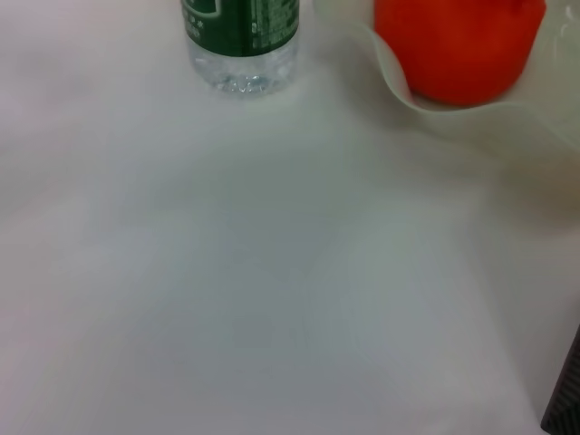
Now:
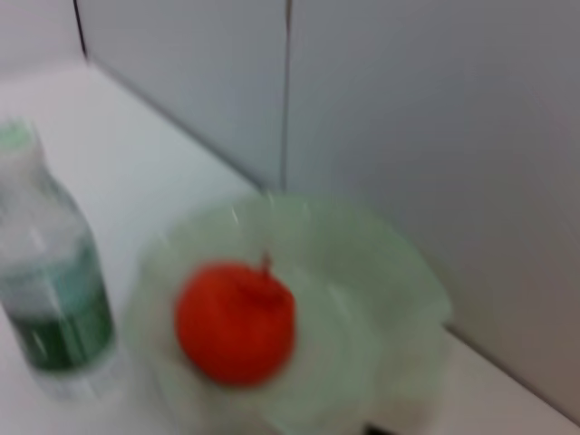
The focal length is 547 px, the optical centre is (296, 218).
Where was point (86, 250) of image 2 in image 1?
out of view
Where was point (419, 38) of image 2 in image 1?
out of view
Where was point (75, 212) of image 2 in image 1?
out of view
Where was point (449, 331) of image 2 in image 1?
out of view
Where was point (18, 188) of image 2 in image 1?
out of view
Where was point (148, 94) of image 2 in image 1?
out of view
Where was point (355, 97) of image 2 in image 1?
out of view
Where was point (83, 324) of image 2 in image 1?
out of view
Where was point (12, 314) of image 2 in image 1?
out of view
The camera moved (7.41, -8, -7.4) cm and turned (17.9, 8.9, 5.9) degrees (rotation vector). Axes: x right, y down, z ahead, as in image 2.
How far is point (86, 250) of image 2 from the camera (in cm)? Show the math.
Same point in image 1: out of view, so can't triangulate
Estimated depth ≈ 31.5 cm
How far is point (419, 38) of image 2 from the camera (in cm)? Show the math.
Same point in image 1: out of view, so can't triangulate
Estimated depth ≈ 35.3 cm
